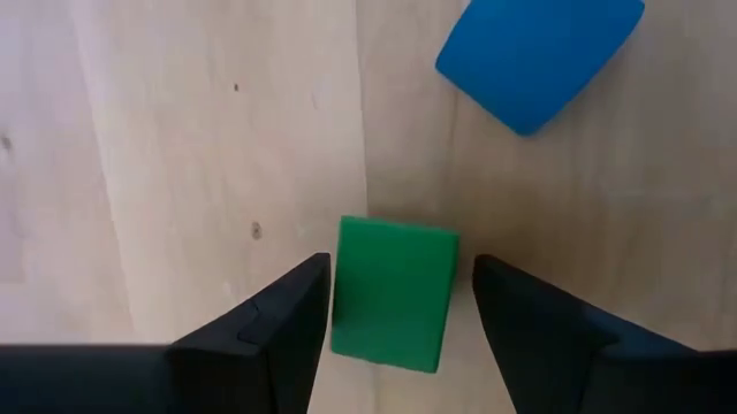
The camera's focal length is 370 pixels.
Question: gripper aperture needed for the green block at x=395, y=268?
Answer: Around 28 mm.

